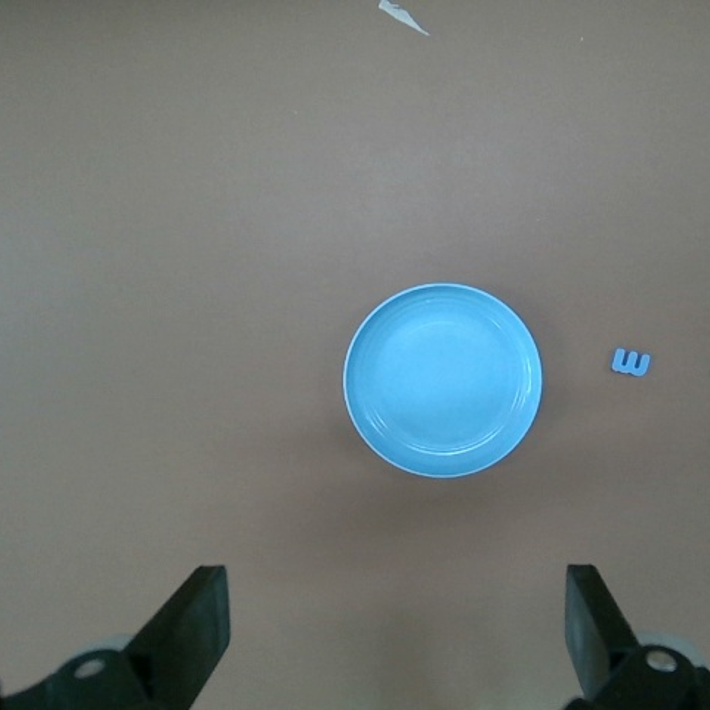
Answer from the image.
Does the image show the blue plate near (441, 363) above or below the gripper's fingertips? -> above
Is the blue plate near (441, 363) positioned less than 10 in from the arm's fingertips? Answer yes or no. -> no
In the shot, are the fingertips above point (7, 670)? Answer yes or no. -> yes
